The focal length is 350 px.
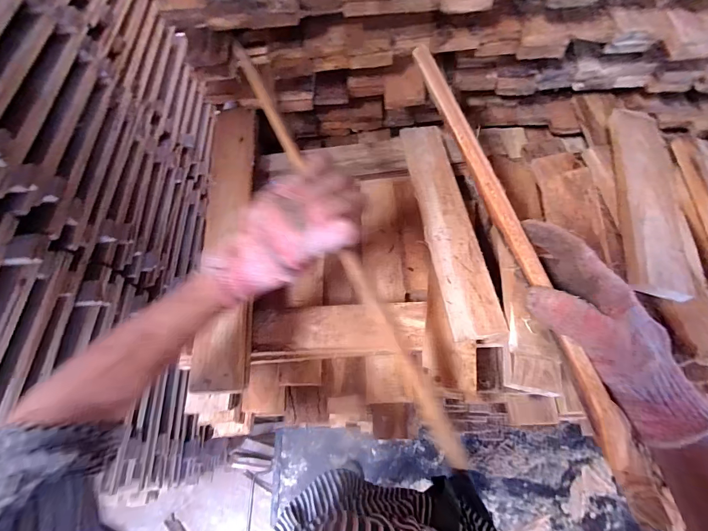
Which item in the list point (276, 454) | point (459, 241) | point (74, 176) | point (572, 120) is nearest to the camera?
point (459, 241)

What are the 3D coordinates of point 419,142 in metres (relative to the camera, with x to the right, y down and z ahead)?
(0.112, -0.209, 0.590)

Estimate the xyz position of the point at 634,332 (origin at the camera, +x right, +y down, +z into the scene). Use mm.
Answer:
(199, 47, 247)

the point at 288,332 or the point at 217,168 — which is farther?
the point at 217,168

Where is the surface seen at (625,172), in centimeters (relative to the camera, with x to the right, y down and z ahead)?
(37.5, -12.9, 48.0)

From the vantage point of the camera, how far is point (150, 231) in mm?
1042

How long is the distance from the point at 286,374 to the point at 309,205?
279mm

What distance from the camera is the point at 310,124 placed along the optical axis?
67.1 centimetres

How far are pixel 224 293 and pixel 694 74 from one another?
0.80 metres

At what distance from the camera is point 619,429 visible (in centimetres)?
23.4

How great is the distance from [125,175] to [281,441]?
983 millimetres

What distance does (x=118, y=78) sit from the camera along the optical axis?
909 millimetres

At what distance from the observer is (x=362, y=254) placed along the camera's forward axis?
1.873 feet

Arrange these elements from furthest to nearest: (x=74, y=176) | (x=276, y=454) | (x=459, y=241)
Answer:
(x=276, y=454), (x=74, y=176), (x=459, y=241)

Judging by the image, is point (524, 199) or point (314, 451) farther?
point (314, 451)

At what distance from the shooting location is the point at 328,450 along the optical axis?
122.7cm

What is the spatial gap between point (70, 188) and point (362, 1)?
0.69m

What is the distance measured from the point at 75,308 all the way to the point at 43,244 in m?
0.15

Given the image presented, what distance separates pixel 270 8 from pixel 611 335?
0.52m

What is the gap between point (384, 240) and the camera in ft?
1.91

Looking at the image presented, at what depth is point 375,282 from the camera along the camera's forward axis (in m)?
0.55

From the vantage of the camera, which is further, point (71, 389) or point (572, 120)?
point (572, 120)

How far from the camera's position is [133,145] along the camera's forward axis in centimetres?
97.6
